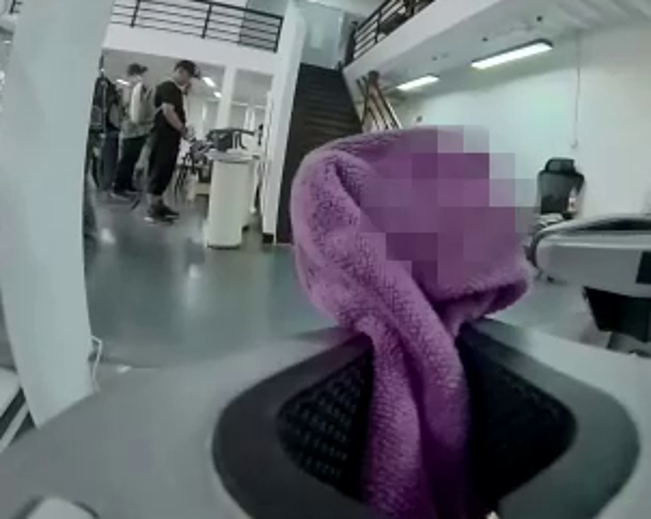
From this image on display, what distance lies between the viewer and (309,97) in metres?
5.002

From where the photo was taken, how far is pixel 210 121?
21.873 feet

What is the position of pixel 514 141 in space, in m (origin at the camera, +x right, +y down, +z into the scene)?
(2.274, -1.378, 3.323)

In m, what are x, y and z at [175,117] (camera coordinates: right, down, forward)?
(-1.499, -1.258, 2.958)

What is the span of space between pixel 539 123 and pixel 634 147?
1.225 m

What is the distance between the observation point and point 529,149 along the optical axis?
3.090 metres

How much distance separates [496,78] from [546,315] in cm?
336.5

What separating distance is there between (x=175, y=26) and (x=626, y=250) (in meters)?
7.382

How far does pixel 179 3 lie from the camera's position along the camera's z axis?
5.103 meters

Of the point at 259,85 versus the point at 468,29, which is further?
the point at 259,85

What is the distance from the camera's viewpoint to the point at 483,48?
10.676 feet

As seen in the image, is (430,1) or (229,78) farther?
(229,78)

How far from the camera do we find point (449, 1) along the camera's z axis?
8.030ft

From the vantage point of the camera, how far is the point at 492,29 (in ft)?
8.608

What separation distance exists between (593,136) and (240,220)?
11.107 ft

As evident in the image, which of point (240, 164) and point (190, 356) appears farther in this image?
point (240, 164)

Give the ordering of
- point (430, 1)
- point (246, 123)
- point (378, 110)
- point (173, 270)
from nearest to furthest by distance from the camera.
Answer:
point (173, 270) → point (430, 1) → point (378, 110) → point (246, 123)

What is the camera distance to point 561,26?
2.175m

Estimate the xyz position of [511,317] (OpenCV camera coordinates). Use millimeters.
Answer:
(1134, 427, 1885)

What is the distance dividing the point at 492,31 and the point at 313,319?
3.506 metres

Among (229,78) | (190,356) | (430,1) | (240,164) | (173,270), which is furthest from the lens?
(229,78)

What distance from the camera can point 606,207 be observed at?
2256 mm

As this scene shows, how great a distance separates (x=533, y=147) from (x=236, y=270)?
3.287m
